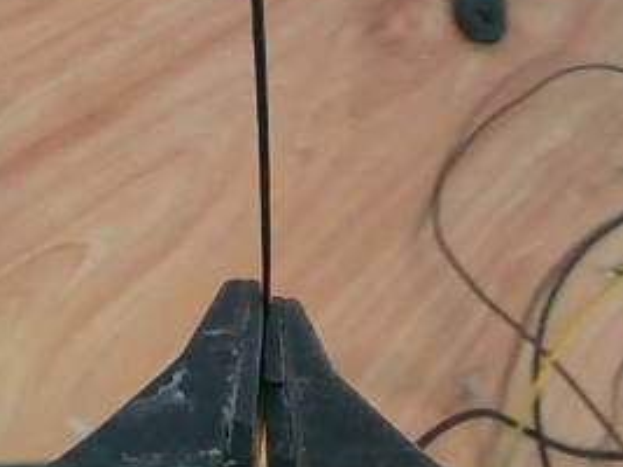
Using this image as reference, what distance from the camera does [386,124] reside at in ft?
1.093

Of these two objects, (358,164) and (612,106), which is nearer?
(358,164)

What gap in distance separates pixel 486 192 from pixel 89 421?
17.1 centimetres

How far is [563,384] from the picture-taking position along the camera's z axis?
314 millimetres

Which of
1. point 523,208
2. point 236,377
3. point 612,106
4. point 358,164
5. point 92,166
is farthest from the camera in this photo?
point 612,106

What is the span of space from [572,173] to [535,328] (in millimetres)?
77

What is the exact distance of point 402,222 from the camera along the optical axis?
31.5 cm

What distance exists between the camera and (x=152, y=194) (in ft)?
0.907

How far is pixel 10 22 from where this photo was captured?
0.282m

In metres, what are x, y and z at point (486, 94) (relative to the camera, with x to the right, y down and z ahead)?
(0.069, -0.055, 0.364)

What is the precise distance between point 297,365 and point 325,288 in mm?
181

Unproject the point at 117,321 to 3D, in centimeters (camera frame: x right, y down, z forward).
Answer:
(-5.4, 2.4, 25.4)

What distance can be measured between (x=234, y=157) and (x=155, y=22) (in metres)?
0.056

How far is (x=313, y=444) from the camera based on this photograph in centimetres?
8.5

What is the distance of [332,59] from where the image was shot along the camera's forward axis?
0.337 m

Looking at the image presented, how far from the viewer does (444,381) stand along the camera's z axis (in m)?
0.293

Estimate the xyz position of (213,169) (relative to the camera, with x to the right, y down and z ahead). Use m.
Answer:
(-0.032, -0.021, 0.291)

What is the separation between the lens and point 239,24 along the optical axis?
0.324 metres

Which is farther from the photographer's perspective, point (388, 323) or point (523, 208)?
point (523, 208)

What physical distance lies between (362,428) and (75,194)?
19.2 cm

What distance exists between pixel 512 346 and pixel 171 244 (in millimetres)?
121

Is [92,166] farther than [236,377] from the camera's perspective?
Yes

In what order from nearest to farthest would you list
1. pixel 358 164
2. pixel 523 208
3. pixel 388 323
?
pixel 388 323
pixel 358 164
pixel 523 208
